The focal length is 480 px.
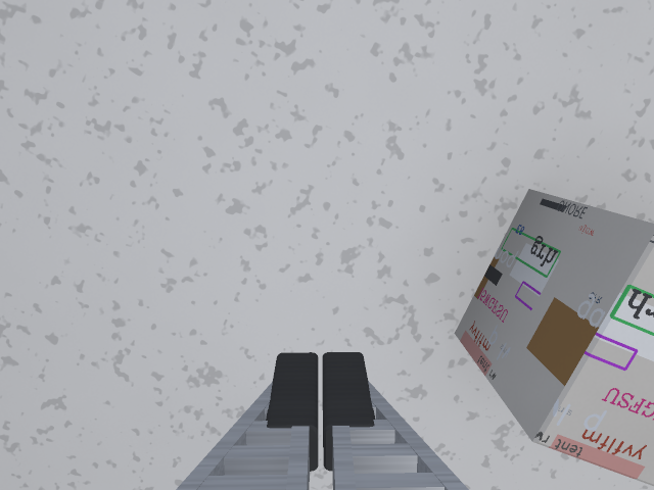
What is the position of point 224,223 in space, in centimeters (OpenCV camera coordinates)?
(-3.3, -0.7, 15.7)

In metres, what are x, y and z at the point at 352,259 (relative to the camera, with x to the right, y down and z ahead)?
(0.008, 0.005, 0.162)

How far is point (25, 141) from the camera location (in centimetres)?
14.9

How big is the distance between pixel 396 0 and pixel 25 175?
12.6 centimetres

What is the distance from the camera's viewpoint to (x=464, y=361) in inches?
6.82

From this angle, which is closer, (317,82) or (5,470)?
(317,82)

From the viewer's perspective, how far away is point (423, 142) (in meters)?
0.15

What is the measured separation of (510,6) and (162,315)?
0.485 ft

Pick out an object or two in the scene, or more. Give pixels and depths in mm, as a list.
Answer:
- box [572, 331]: 112 mm

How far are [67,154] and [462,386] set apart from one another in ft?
0.51

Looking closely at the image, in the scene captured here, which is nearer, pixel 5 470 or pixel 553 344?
pixel 553 344

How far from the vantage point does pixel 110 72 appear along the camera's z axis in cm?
14.5

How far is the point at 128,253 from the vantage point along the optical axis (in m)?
0.16

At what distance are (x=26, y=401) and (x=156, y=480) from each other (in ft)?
0.18

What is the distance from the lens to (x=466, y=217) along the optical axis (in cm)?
16.1

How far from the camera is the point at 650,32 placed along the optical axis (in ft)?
0.49

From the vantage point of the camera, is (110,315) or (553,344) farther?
(110,315)

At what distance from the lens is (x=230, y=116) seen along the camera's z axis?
150 millimetres
